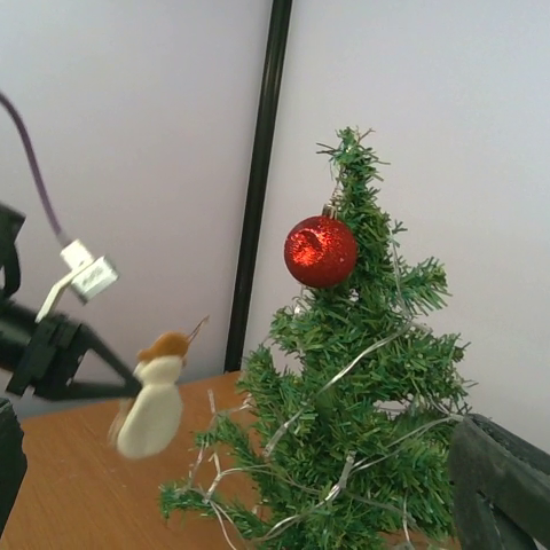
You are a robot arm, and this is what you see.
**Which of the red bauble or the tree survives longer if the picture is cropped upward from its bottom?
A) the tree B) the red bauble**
B) the red bauble

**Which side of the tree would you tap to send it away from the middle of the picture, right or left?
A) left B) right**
A) left

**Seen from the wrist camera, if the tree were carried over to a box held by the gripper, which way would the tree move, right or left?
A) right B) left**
B) left

